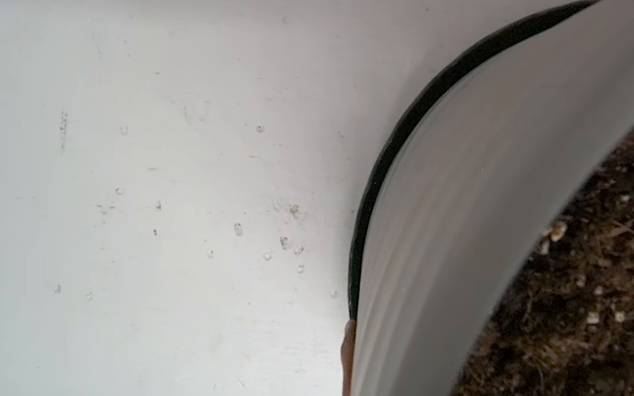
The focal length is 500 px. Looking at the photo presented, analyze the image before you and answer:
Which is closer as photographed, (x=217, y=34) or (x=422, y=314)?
(x=422, y=314)

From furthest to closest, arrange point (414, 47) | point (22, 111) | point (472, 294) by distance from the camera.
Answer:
point (22, 111) > point (414, 47) > point (472, 294)

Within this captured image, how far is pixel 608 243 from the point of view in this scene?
0.112 metres

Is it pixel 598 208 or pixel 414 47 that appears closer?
pixel 598 208

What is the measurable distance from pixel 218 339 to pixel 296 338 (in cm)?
3.7

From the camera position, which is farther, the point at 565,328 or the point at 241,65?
the point at 241,65

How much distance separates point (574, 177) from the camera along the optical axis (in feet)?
0.170

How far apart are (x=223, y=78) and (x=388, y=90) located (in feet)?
0.241

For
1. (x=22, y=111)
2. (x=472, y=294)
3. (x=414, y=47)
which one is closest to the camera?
(x=472, y=294)

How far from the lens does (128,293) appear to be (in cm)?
24.7

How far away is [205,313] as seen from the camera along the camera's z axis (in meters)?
0.245

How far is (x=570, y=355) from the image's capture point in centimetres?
11.8

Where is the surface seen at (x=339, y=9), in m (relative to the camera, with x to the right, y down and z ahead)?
(0.010, -0.078, 0.217)

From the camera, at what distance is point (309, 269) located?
23.7 centimetres

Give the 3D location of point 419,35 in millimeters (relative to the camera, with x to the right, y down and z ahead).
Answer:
(46, -67, 215)

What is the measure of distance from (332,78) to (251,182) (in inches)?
2.26

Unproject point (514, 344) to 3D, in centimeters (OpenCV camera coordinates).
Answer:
(4.8, 3.3, 11.9)

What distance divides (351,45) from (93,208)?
13.6cm

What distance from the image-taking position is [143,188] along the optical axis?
0.238m

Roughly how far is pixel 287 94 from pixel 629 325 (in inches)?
6.21

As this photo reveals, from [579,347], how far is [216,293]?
0.547 feet

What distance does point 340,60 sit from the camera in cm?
22.0

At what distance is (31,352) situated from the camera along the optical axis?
257mm
